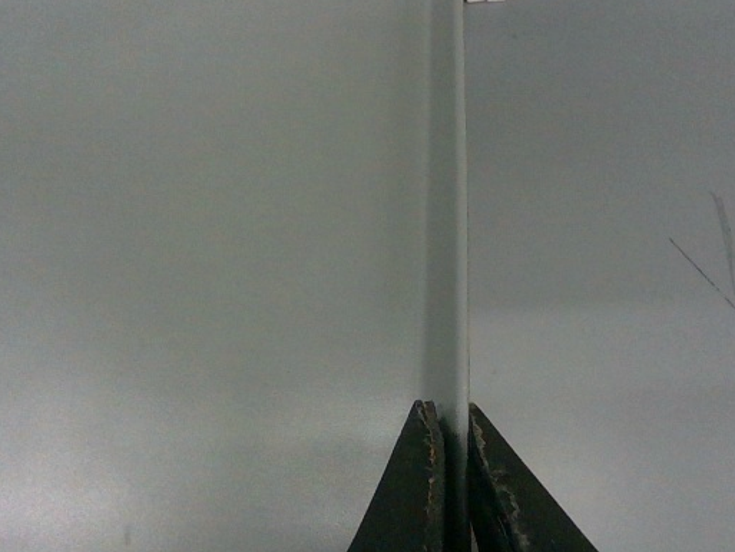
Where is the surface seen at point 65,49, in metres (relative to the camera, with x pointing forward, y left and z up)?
(0.170, 0.087, 0.065)

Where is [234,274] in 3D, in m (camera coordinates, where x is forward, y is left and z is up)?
(0.127, 0.029, 0.000)

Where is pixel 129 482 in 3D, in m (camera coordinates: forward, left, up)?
(0.109, 0.045, -0.039)

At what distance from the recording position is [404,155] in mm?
134

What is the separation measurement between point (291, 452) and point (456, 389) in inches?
1.40

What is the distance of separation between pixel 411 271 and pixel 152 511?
0.223ft

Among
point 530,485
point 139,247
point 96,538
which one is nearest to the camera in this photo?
point 530,485

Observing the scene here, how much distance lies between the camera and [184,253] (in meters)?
0.132

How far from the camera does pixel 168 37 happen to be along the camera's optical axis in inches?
6.55

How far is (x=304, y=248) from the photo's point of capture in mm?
127

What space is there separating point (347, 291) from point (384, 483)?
50mm

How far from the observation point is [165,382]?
0.117 meters

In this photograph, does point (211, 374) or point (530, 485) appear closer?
point (530, 485)

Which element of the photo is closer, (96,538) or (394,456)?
(394,456)

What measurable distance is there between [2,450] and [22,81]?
0.107 metres

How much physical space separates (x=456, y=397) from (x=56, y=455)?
80mm

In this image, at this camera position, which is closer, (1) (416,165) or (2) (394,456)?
(2) (394,456)

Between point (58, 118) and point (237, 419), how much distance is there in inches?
4.03

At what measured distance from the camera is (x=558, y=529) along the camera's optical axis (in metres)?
0.069

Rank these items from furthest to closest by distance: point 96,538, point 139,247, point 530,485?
1. point 139,247
2. point 96,538
3. point 530,485

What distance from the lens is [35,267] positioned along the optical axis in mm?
135

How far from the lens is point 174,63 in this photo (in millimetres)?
161

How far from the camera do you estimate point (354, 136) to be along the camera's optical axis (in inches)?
5.47
